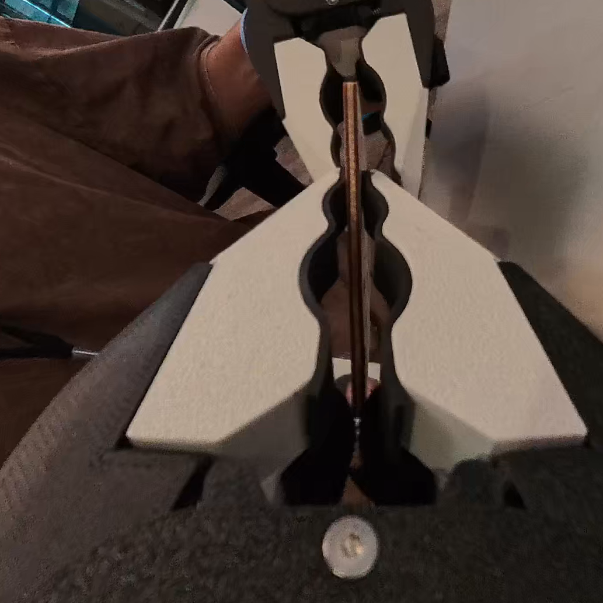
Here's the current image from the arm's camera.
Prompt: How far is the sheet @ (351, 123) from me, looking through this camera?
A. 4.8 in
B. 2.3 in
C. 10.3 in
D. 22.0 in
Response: A. 4.8 in

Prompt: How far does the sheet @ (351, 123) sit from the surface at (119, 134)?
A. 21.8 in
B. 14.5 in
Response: B. 14.5 in

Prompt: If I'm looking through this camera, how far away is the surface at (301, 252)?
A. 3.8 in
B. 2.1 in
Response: A. 3.8 in

